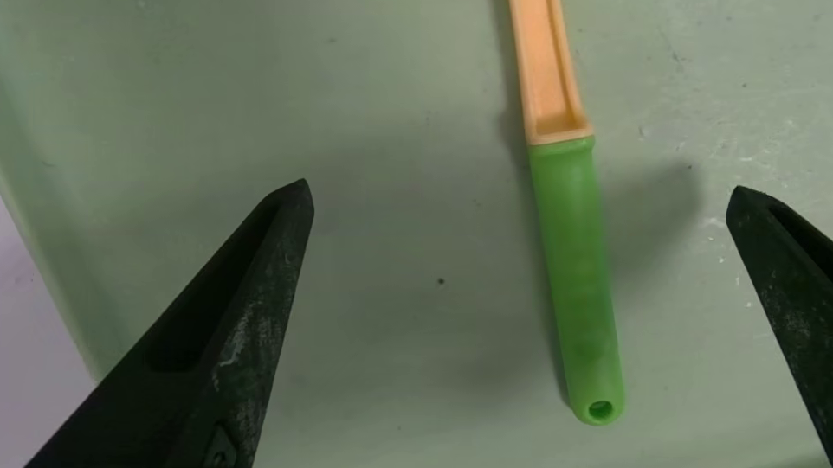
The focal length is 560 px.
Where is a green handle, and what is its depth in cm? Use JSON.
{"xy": [566, 188], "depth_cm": 12.8}
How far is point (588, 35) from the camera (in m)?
0.128
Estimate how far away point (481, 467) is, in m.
0.151
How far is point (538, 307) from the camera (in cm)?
14.1
